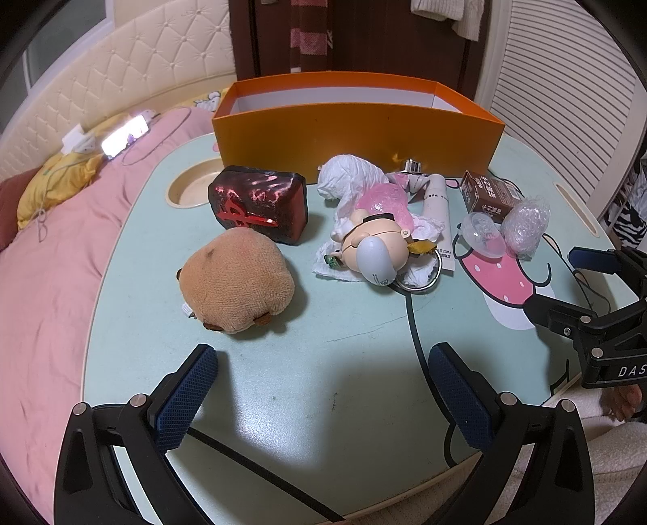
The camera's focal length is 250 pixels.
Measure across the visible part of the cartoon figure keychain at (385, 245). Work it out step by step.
Physical size ≈ 2.9 cm
Endpoints: (365, 277), (398, 225)
Size in pixels = √((398 - 365)² + (277 - 225)²) = 62 px
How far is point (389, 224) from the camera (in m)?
0.112
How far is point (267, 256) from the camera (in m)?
0.107
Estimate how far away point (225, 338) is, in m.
0.116
